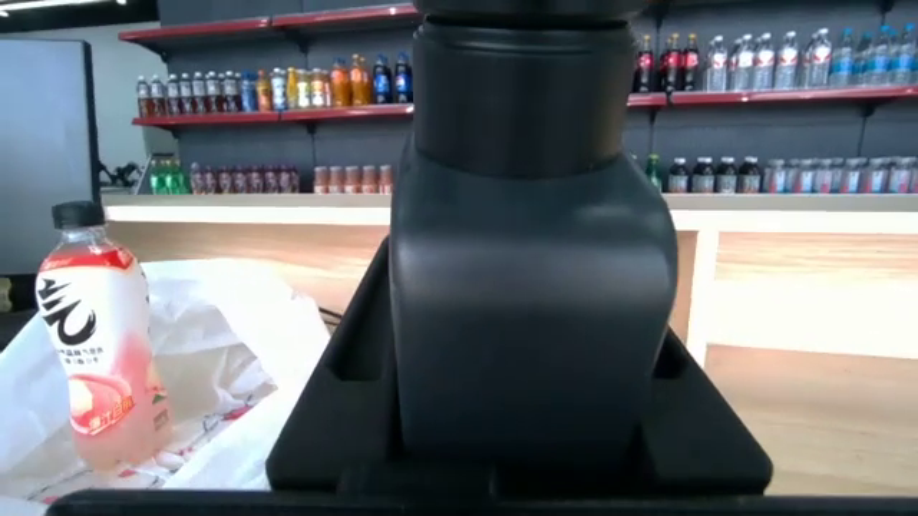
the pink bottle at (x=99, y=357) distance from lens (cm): 34.6
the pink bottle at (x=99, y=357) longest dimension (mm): 192
